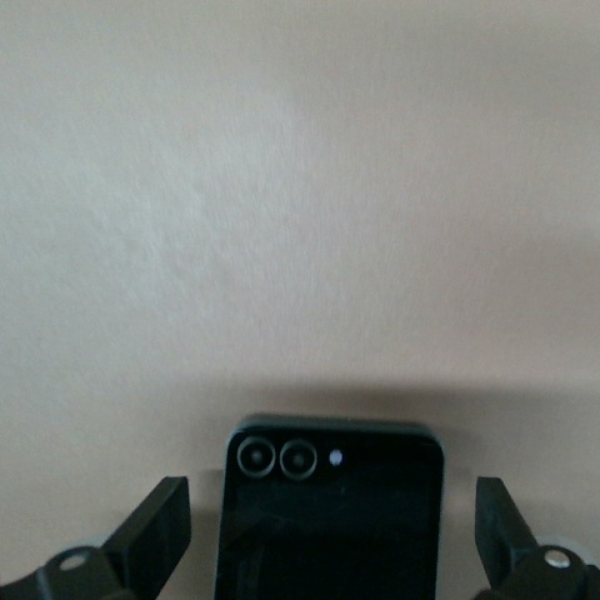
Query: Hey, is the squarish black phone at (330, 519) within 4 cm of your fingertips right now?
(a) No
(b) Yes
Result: b
